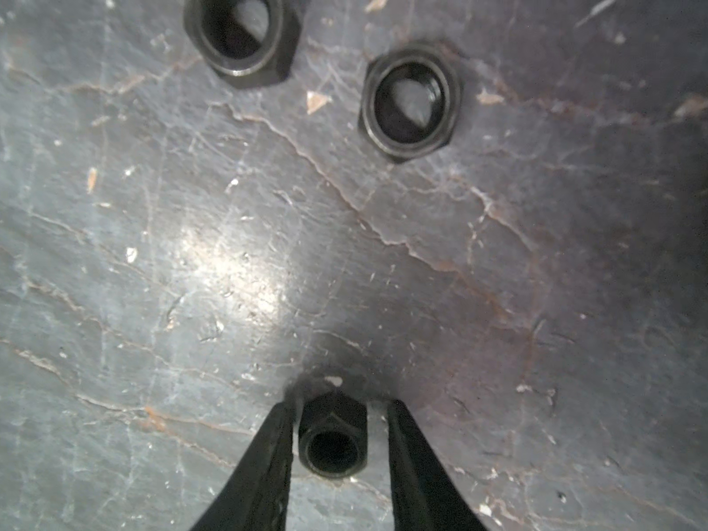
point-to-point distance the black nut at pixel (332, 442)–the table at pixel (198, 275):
2.5 inches
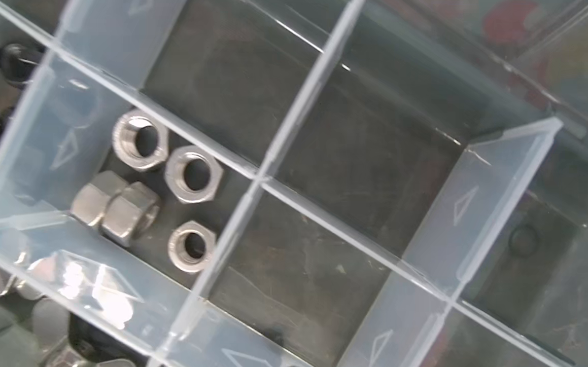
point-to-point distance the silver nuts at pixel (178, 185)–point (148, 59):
2.1 inches
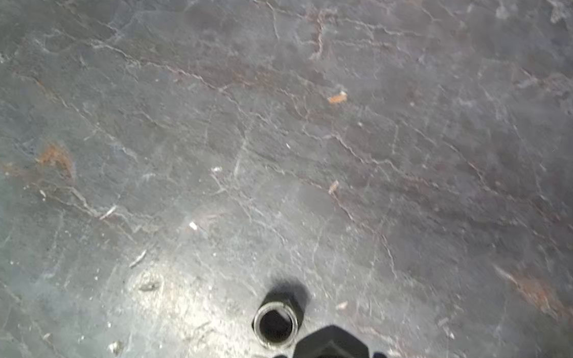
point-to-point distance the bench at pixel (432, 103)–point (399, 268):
2.9 inches
